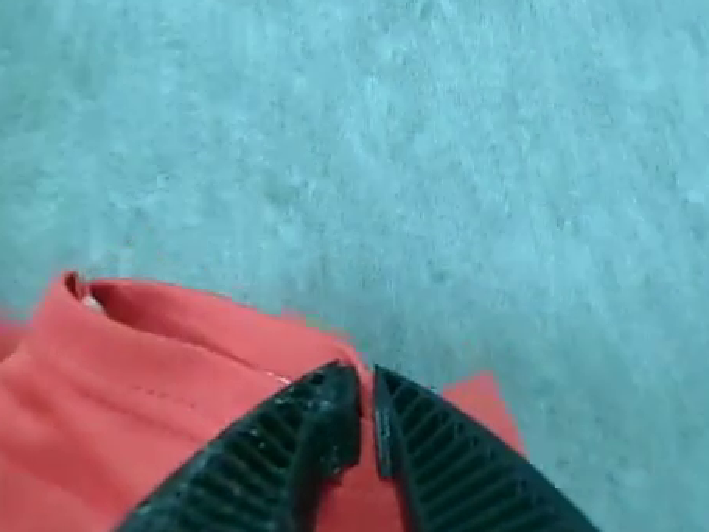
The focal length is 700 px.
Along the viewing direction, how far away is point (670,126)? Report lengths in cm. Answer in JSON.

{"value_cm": 22.0}

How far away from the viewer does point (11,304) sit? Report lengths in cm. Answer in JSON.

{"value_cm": 20.2}

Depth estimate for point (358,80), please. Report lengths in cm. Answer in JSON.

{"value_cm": 21.6}

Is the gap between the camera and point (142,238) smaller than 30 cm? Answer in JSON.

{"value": true}

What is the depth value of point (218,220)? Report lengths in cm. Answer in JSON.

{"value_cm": 20.8}

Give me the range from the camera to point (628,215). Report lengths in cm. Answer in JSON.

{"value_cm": 21.6}

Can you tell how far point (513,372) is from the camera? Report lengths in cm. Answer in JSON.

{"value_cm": 20.8}

